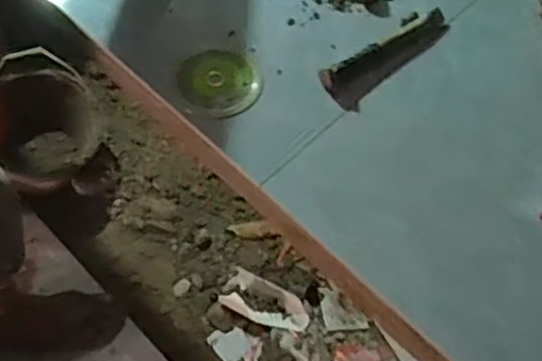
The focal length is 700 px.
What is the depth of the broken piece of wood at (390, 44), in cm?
79.7
